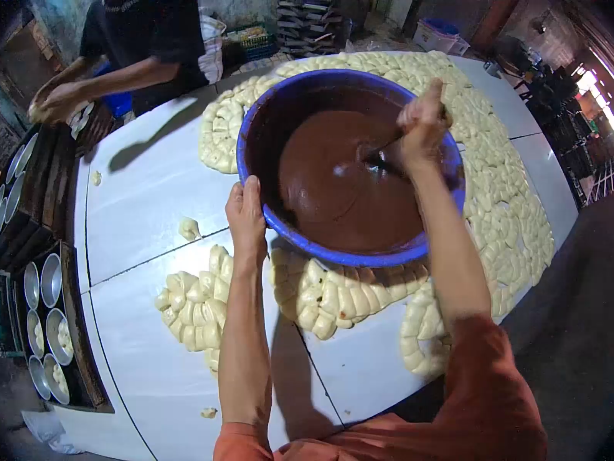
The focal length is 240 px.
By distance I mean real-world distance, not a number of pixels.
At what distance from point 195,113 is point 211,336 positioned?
0.565 meters

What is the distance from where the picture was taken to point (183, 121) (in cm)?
54.5

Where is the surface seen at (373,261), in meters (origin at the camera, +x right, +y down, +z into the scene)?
(0.094, 0.044, 0.324)

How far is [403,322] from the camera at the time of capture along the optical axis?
16.96 inches

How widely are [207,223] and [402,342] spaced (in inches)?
18.93

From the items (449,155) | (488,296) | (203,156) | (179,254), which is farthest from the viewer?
(203,156)

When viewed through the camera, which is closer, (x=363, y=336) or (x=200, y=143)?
(x=363, y=336)

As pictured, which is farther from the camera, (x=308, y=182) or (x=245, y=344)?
(x=308, y=182)

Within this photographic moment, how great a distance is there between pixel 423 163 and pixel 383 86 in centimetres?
30.6

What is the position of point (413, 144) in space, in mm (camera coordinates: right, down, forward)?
(138, -112, 269)

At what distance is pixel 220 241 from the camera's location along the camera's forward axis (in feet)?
1.535

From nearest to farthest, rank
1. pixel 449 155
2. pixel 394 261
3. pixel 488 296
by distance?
pixel 488 296 → pixel 394 261 → pixel 449 155

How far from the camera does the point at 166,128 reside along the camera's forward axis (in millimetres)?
543

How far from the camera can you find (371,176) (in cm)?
47.9

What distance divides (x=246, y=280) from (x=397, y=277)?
0.305 meters

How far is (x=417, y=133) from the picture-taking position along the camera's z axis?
0.848 ft

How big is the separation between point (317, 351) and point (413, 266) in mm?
261

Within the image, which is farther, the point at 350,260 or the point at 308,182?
the point at 308,182

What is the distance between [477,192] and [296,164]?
0.493 meters

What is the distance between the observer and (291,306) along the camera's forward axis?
421 mm

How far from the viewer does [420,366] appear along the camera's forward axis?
0.400 meters

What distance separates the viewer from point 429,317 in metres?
0.428

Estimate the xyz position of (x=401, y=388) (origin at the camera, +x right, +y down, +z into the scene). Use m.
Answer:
(0.198, 0.331, 0.383)
